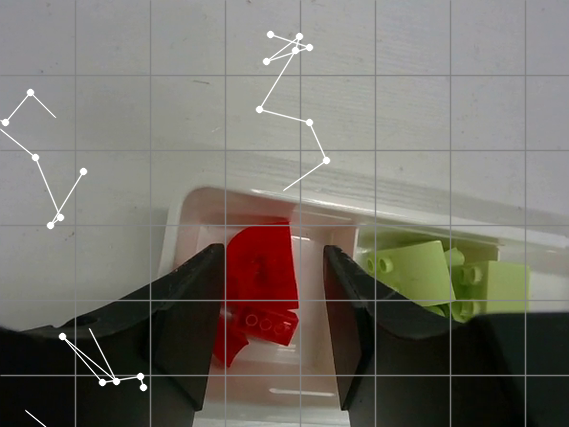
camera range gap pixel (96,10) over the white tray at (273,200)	0.055 m.
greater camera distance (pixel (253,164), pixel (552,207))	Pixel (552,207).
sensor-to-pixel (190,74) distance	0.229 m.
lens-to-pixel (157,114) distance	0.222 m.
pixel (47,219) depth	0.203 m.
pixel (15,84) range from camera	0.209 m.
